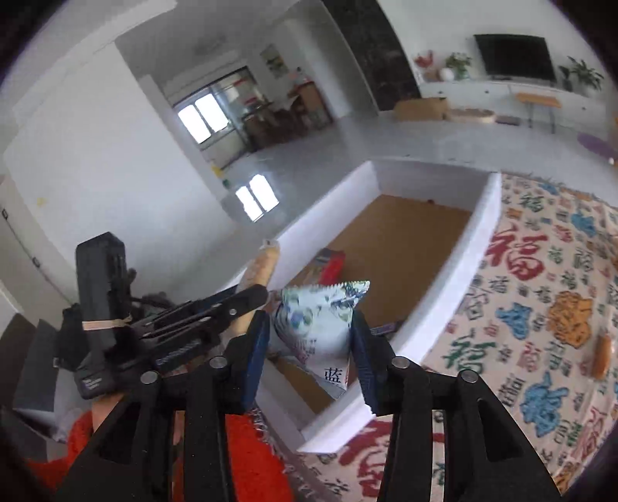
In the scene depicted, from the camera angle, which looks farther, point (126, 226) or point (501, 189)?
point (126, 226)

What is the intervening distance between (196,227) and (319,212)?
1720 millimetres

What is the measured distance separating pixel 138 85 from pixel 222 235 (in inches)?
61.33

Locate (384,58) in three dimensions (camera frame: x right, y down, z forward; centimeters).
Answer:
(99.7, -250.4, 213.0)

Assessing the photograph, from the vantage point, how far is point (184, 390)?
0.064 m

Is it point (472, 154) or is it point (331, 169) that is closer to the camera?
point (472, 154)

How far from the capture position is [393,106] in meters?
2.658

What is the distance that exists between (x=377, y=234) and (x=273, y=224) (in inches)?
61.39

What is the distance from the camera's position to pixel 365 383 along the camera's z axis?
0.077 metres

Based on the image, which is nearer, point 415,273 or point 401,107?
point 415,273

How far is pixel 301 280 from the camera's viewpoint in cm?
44.3

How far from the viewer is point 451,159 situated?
4.729ft

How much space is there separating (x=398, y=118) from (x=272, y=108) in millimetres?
2503

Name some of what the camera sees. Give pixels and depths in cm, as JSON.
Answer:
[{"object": "pouch", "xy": [323, 332], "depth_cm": 10.2}]

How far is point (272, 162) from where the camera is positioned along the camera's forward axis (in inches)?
134.38

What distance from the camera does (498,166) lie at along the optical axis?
1.148 metres

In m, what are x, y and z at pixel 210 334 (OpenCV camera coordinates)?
(-0.063, 0.052, 0.143)

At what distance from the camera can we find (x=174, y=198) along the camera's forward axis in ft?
5.515
